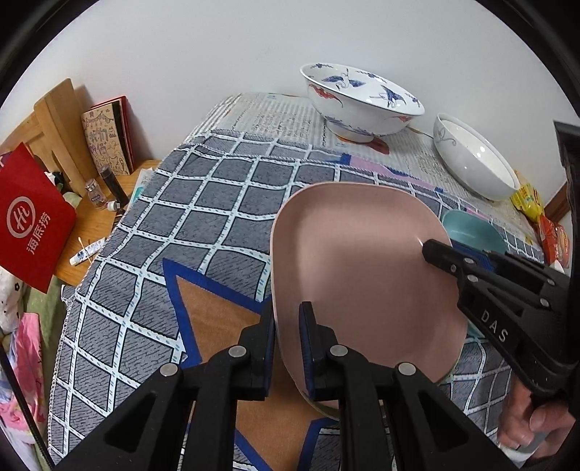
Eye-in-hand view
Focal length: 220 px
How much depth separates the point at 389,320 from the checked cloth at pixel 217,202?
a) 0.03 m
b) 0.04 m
b

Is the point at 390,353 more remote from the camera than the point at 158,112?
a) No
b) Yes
a

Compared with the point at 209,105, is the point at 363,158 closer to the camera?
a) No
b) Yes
b

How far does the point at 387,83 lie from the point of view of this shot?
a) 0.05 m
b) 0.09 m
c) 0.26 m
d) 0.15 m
c

